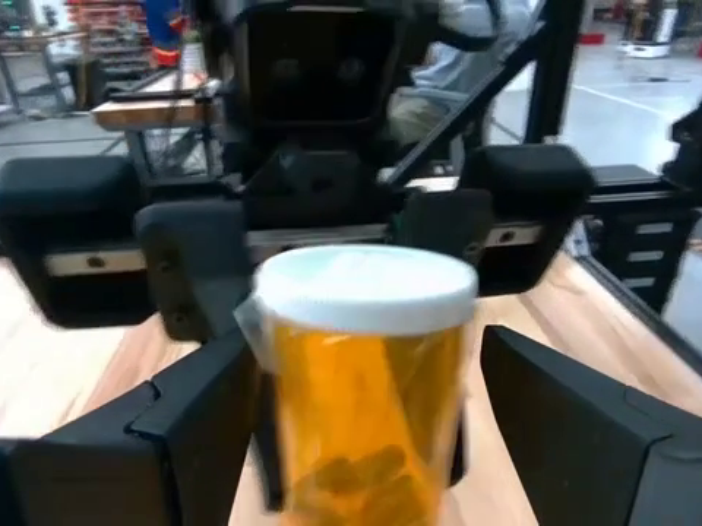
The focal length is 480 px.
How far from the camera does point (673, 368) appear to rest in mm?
390

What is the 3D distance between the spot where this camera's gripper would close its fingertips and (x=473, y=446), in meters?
0.25

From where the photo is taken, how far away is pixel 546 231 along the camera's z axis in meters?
0.17

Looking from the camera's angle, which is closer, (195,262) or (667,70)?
(195,262)

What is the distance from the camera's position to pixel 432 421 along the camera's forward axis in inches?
3.65

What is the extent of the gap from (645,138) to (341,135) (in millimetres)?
3623

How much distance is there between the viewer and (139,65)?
5.12 meters

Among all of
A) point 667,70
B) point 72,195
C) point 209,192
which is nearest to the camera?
point 72,195

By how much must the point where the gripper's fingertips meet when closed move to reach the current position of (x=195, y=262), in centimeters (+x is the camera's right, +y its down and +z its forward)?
(-5.0, -2.0, 2.1)

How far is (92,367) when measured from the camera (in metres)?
0.40

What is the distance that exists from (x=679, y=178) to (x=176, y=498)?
77.7 cm

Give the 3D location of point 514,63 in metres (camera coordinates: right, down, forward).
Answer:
(0.187, -0.230, 0.552)

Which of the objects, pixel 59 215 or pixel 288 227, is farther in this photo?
pixel 288 227

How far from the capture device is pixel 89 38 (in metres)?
4.78

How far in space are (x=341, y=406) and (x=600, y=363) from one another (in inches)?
15.00

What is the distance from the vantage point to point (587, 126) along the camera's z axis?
11.124 ft

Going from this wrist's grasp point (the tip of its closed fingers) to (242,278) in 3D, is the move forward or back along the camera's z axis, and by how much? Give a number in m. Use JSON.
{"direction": "forward", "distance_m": 0.023}

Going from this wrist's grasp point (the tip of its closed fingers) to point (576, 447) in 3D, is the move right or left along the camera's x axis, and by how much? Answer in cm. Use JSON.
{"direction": "right", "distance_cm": 2.8}

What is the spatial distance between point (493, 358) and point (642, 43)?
5730 mm

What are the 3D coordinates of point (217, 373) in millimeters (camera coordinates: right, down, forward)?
(-22, 18, 77)

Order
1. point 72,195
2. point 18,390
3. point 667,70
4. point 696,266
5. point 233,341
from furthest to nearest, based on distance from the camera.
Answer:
point 667,70 → point 696,266 → point 18,390 → point 72,195 → point 233,341

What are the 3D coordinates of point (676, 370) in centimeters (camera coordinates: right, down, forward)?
(26.3, 8.7, 38.8)

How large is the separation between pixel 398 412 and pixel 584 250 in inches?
21.34

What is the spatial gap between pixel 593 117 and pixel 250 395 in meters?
4.06

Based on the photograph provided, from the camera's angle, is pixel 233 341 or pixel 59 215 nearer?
pixel 233 341

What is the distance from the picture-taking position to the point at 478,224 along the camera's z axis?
148 millimetres

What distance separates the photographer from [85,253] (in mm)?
139
